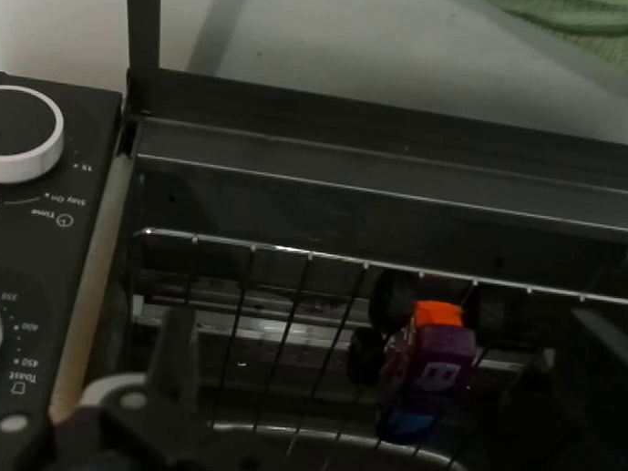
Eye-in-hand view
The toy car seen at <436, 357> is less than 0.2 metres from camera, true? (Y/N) N.
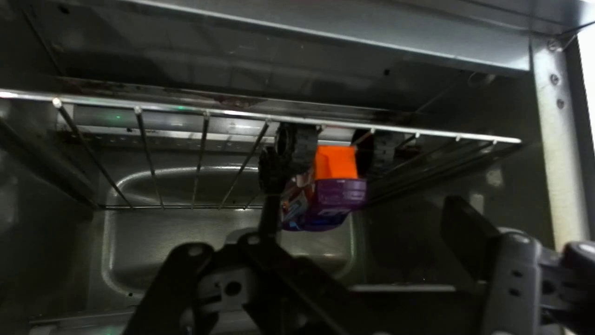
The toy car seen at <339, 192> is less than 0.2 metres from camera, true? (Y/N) Y.
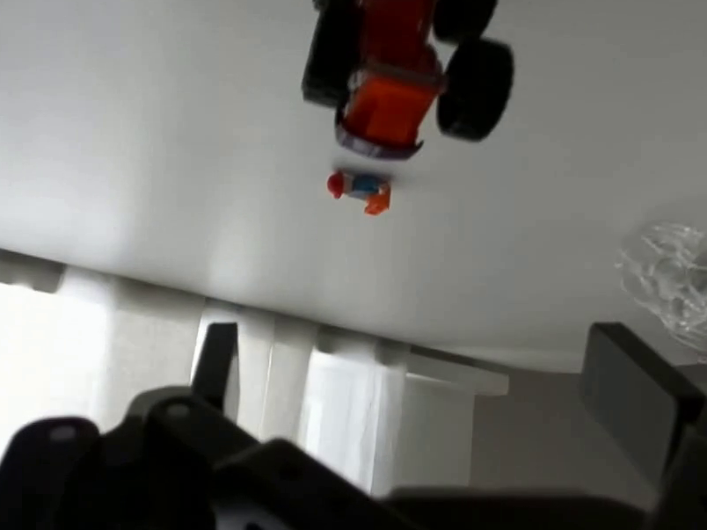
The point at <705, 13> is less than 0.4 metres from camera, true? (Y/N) Y.
